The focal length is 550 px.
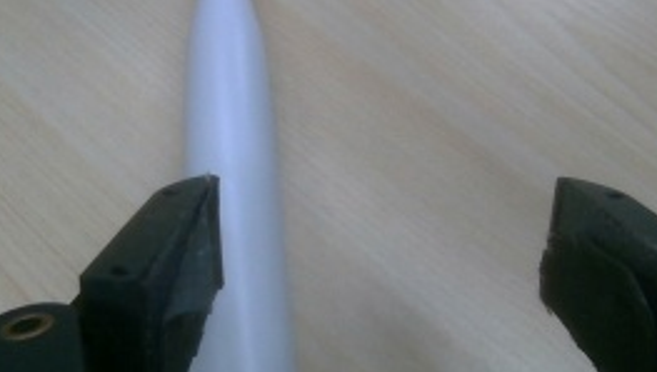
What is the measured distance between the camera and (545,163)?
0.174 metres

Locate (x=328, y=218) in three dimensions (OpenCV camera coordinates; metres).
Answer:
(0.000, 0.009, 0.161)

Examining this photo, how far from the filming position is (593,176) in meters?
0.174

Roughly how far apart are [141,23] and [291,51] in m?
0.050

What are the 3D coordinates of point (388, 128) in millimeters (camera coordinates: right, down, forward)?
(19, -18, 173)

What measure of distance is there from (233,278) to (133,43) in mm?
94

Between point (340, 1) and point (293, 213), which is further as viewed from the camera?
point (340, 1)

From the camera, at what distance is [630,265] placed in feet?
0.248

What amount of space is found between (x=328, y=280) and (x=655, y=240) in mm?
95

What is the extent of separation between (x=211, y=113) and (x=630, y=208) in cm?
11.1

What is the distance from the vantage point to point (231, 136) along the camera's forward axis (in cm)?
15.4

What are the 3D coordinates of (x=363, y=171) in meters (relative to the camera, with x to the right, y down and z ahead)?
(0.011, -0.005, 0.167)

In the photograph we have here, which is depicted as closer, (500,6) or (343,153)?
(343,153)

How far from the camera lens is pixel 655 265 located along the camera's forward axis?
71 millimetres

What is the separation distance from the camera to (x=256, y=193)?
149mm

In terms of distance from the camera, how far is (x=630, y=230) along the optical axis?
0.250 feet

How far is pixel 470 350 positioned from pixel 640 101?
0.107m

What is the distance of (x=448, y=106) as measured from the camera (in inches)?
7.00

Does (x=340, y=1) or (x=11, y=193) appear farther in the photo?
(x=340, y=1)

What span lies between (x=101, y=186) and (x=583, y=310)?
0.131 meters

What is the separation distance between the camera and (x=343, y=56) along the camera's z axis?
0.594 ft
